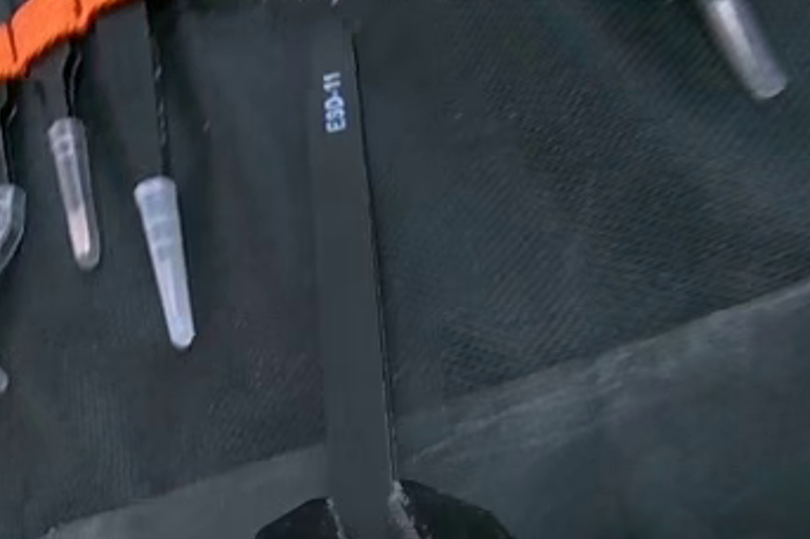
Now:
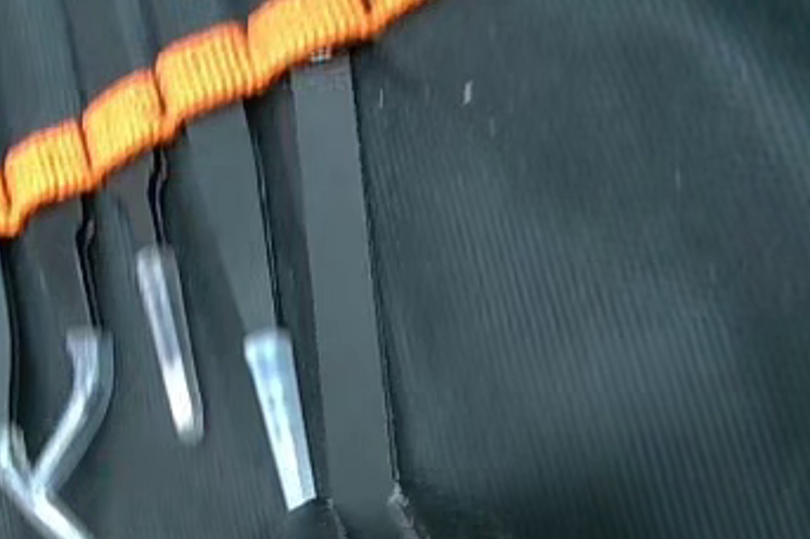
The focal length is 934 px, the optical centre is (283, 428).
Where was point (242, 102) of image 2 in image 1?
out of view
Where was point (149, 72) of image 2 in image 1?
out of view
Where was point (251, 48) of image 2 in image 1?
out of view
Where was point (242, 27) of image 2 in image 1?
out of view
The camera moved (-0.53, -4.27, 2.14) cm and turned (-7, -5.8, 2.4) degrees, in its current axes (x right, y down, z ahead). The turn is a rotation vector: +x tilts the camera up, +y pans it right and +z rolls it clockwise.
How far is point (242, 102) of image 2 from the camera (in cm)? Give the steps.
Same point in image 1: out of view, so can't triangulate
Depth by eye ≈ 11.4 cm
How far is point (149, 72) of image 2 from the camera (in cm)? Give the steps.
Same point in image 1: out of view, so can't triangulate
Depth by eye ≈ 12.4 cm
